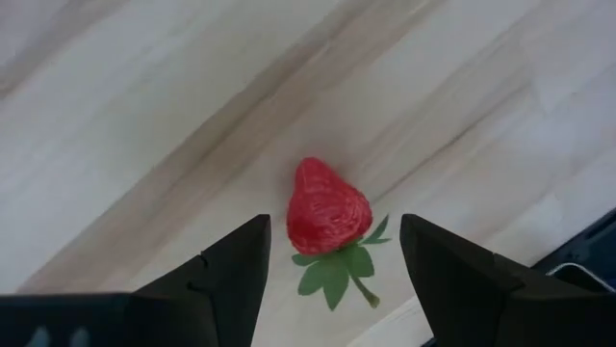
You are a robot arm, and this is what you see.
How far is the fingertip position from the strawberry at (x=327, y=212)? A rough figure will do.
roughly 0.01 meters
